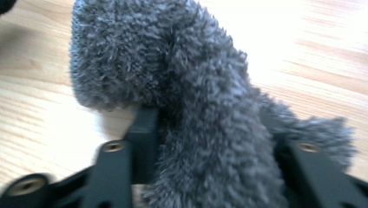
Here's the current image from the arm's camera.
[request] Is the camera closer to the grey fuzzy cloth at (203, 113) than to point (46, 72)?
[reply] Yes.
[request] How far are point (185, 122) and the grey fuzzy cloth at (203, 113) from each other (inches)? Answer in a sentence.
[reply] It comes to 0.4 in.
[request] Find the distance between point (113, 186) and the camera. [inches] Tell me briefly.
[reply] 1.9 in from the camera.
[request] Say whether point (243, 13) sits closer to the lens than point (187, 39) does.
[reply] No.
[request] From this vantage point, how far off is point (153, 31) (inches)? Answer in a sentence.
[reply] Point (153, 31) sits about 2.6 in away.
